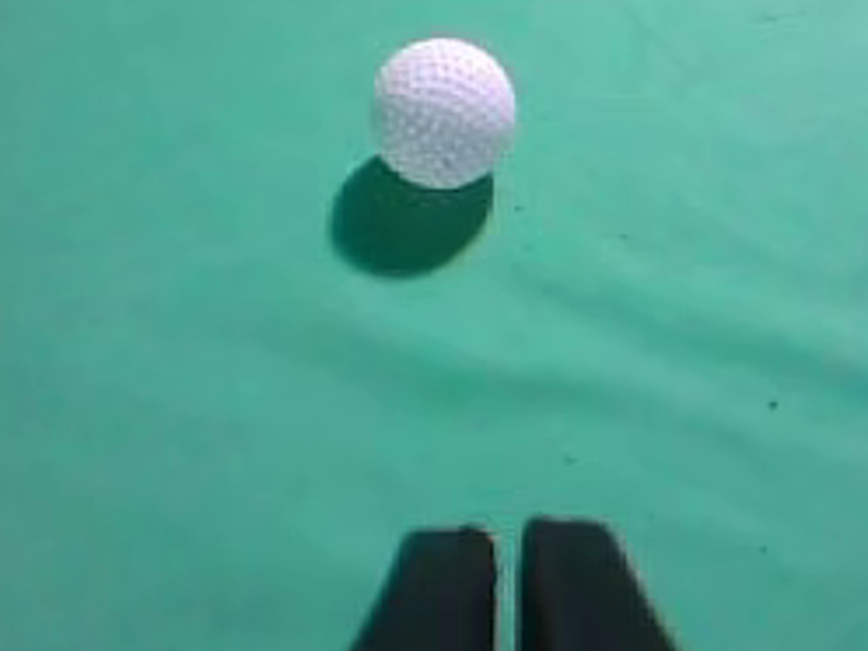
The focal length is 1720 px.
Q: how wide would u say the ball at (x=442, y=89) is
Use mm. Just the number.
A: 36
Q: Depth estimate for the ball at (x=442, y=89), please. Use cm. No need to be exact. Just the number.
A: 44
